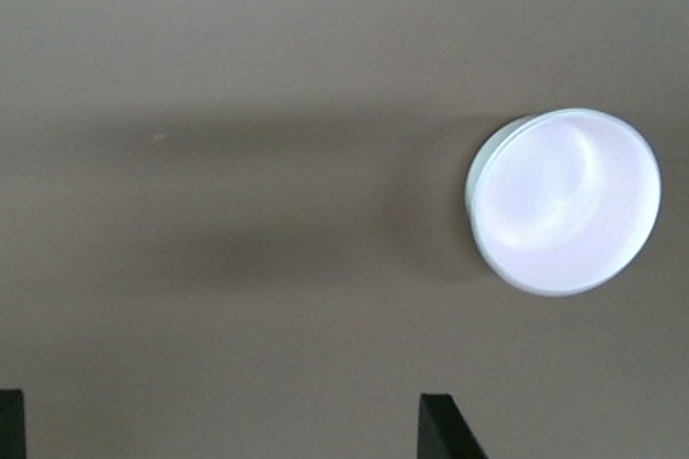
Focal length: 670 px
Q: Tell me the sideways offset of the white bowl at [562, 194] relative to the end effector.
A: Right: 21.5 centimeters
Q: How far is the white bowl at [562, 194] beyond where the jaws currently end, along the gripper axis?
A: ~30.1 centimeters
